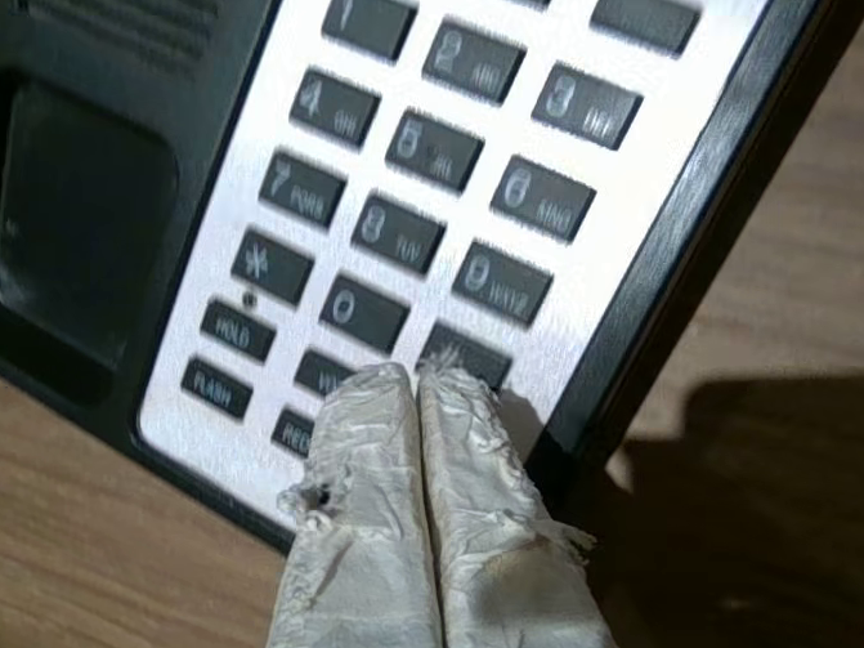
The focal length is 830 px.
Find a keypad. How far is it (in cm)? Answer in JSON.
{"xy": [402, 219], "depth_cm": 14.1}
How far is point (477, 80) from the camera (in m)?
0.134
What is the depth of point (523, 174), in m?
0.132
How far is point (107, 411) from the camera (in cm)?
16.9
